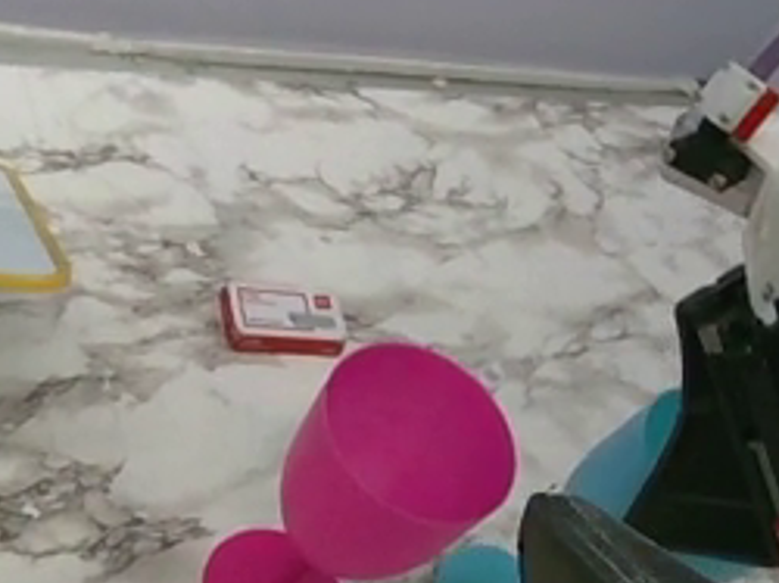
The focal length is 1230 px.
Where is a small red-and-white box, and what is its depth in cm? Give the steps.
Pixel: (281, 322)
Edges: (221, 316), (343, 322)
Span in pixels = sqrt((343 - 221)^2 + (322 - 316)^2) = 122 px
Real span ≈ 7.3 cm
Depth = focal length * real span / span in pixels = 1230 * 7.3 / 122 = 73.6 cm
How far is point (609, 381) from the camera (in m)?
0.785
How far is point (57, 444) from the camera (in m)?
0.613
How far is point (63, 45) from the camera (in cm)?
78.2
